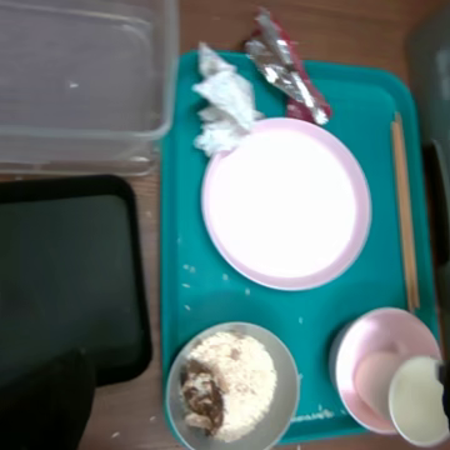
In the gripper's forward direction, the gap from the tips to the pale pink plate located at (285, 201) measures 14 in.
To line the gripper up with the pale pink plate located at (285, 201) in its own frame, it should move 1 in right and 4 in down.
